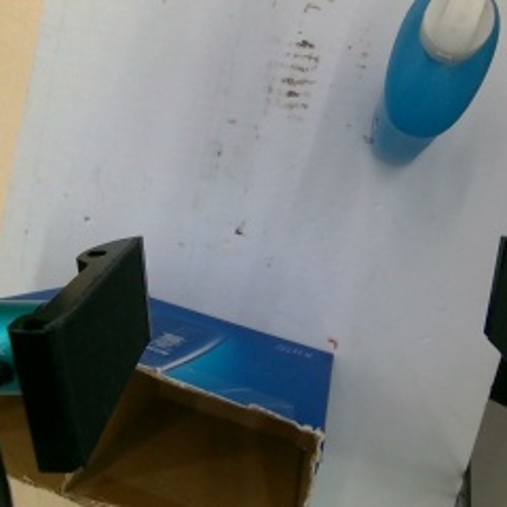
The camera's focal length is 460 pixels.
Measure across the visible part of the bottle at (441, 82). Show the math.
Actual span ≈ 4.9 cm
Opposite edges: (389, 63), (474, 95)
Span in pixels = √((474 − 389)² + (95 − 63)²) = 91 px
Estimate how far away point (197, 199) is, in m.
0.44
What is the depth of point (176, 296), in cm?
44.7
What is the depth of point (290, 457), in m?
0.41
